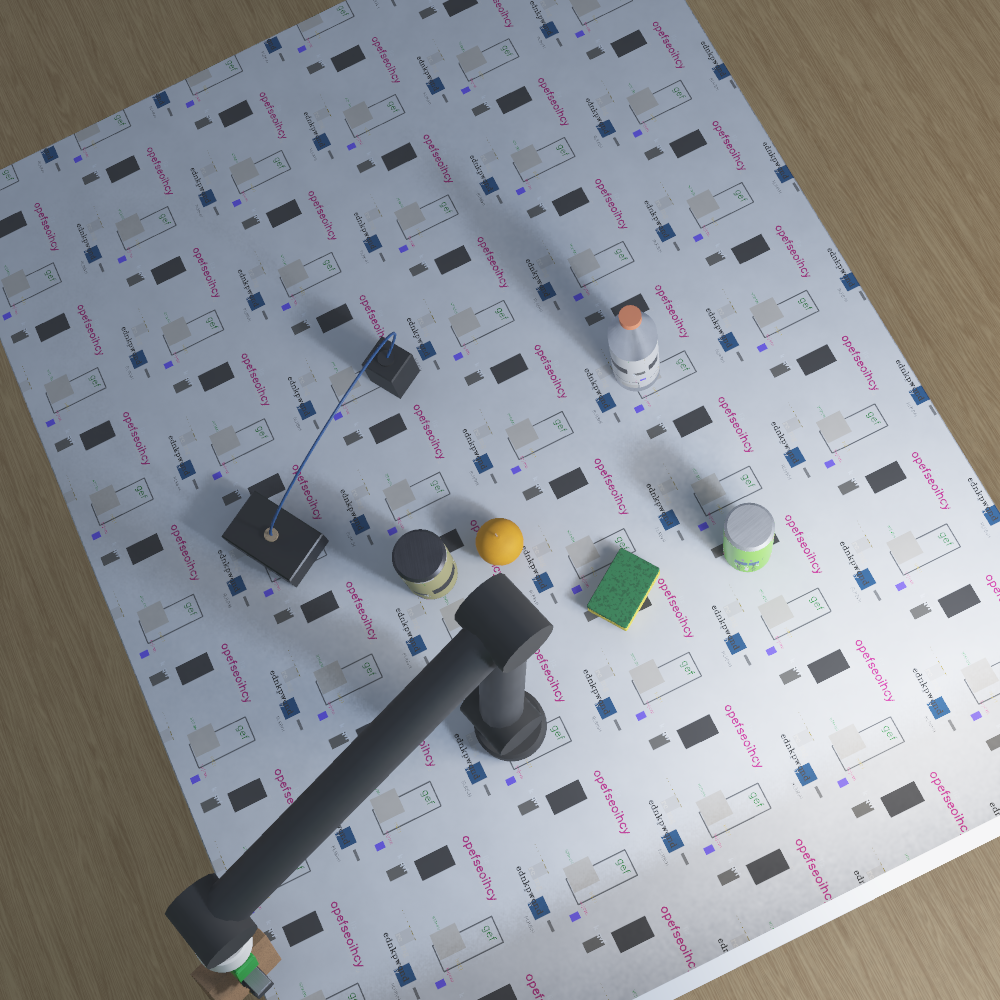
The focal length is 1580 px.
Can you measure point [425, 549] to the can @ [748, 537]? around 1.4 ft
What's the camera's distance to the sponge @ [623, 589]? around 7.1 ft
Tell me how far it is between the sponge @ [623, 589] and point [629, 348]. around 1.1 ft
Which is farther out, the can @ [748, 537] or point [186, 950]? point [186, 950]
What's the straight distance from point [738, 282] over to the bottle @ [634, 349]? around 0.9 ft
